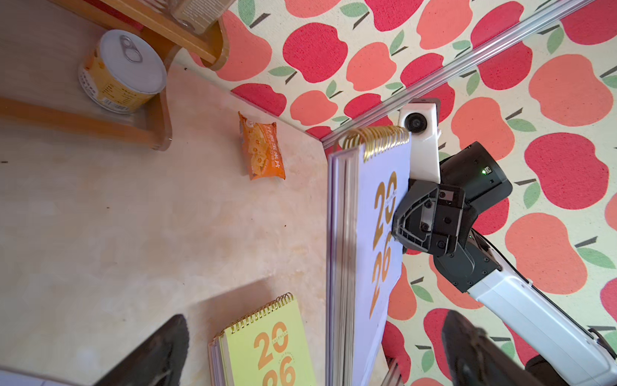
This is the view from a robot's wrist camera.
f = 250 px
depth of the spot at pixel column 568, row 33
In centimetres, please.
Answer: 63.7 centimetres.
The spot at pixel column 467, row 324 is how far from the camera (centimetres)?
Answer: 8.5 centimetres.
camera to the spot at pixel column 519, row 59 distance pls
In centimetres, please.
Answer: 68.9 centimetres.
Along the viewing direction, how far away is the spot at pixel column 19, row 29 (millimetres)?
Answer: 274 millimetres.
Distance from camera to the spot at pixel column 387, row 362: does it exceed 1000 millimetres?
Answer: No.
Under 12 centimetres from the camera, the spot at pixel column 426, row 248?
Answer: No.
